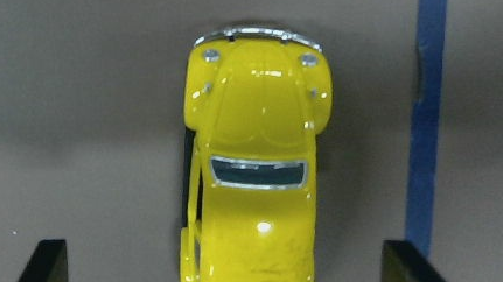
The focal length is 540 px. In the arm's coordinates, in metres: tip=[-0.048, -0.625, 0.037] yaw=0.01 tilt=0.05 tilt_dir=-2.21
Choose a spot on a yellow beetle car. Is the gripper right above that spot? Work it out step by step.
Yellow beetle car: pixel (257, 188)
Going straight down, the gripper lands at: (220, 241)
Error right in the picture ≈ 0.012 m
Error up in the picture ≈ 0.017 m
Picture right, in the arm's axes = (cos(yaw), sin(yaw)) = (cos(0.01), sin(0.01)) = (1.000, 0.010)
Picture up, in the arm's axes = (-sin(yaw), cos(yaw)) = (-0.010, 1.000)
Move = error right * picture right + error up * picture up = 0.012 * (1.000, 0.010) + 0.017 * (-0.010, 1.000) = (0.012, 0.017) m
Target = tip + move = (-0.048, -0.625) + (0.012, 0.017) = (-0.036, -0.608) m
Distance to move = sqrt(0.012^2 + 0.017^2) = 0.021 m
Lined up (within 0.02 m)? 0.021 >= 0.02, so no
